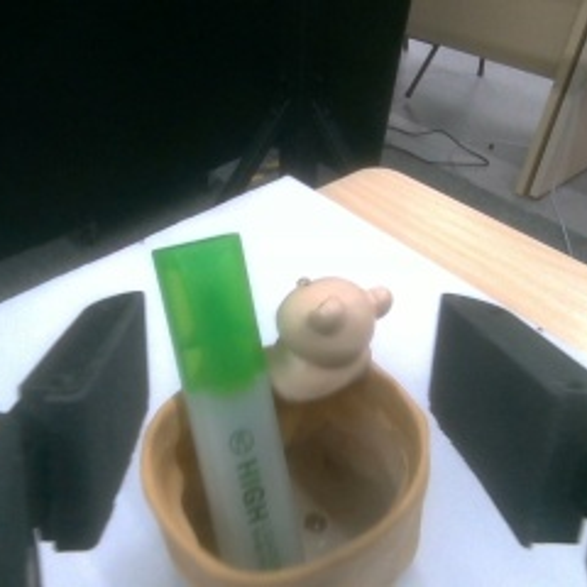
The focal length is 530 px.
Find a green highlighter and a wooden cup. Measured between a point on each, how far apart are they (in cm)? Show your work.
Green highlighter: pixel (223, 392), depth ≈ 14.5 cm
Wooden cup: pixel (363, 487), depth ≈ 17.3 cm
Gap in the image plane ≈ 5.7 cm
Depth gap = 17.3 - 14.5 = 2.8 cm
Straight-line distance = √(gap in the image plane² + depth gap²) = √(5.7² + 2.8²) = 6.4 cm
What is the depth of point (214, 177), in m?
1.43
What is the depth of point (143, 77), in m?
1.12
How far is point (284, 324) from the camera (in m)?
0.15
